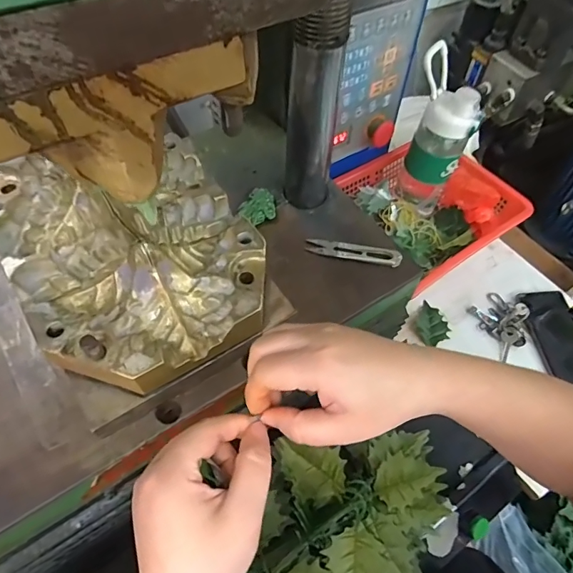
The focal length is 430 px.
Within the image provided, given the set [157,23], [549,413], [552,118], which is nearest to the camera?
[157,23]

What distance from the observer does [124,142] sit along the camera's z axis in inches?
7.14

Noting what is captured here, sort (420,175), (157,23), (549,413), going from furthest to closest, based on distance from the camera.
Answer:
(420,175) → (549,413) → (157,23)

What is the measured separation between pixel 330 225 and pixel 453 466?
310mm

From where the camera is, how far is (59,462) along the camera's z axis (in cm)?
34.2

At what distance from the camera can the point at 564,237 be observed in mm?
1159

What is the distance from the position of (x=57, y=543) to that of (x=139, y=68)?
39.0cm

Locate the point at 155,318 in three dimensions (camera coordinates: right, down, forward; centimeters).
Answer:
(-10.7, 2.7, 36.2)

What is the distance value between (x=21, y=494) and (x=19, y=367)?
0.362 ft

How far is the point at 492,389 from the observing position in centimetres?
26.4

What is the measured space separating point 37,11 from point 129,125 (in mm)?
46

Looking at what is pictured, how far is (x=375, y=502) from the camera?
0.397 meters

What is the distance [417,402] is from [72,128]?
0.216 metres

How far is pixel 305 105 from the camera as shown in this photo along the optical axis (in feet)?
1.374

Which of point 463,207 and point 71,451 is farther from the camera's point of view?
point 463,207

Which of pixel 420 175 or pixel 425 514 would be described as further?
pixel 420 175

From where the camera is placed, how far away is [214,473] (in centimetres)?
25.4

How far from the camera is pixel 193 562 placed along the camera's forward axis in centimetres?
21.5

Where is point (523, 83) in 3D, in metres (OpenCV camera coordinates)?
(0.516, -0.439, 0.940)

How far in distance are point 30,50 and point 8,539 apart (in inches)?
14.47

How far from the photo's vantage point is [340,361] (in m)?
0.237

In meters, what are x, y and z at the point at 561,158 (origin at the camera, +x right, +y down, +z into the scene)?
(0.680, -0.314, 1.052)

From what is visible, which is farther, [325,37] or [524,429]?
[325,37]
